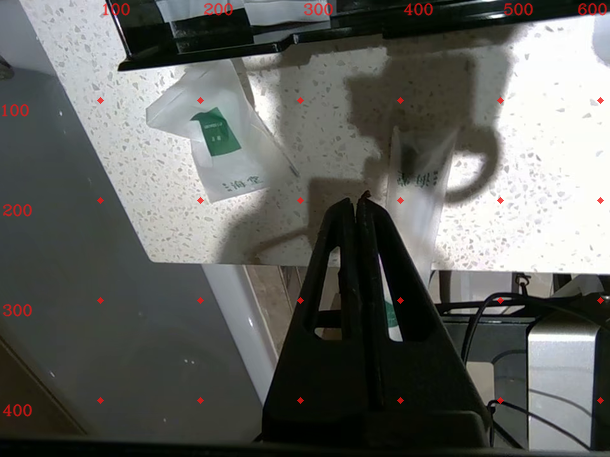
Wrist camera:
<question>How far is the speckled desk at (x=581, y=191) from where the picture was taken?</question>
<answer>I'd say 22.6 centimeters.</answer>
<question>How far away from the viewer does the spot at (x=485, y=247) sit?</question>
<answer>Its depth is about 26.4 centimeters.</answer>
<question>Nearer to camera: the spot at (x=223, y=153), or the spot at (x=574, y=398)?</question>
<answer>The spot at (x=223, y=153) sits closer.</answer>
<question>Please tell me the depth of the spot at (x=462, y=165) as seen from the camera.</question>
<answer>It's about 23.8 centimeters away.</answer>
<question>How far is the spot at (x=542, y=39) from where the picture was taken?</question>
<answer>Roughly 19.1 centimeters from the viewpoint.</answer>
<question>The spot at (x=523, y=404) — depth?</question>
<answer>Its depth is about 36.5 centimeters.</answer>
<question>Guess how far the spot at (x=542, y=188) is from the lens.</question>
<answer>Somewhere near 23.1 centimeters.</answer>
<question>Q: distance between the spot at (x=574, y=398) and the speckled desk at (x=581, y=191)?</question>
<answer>About 21.7 centimeters, straight-line.</answer>
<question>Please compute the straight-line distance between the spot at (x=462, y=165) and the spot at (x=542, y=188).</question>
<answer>Close to 4.7 centimeters.</answer>
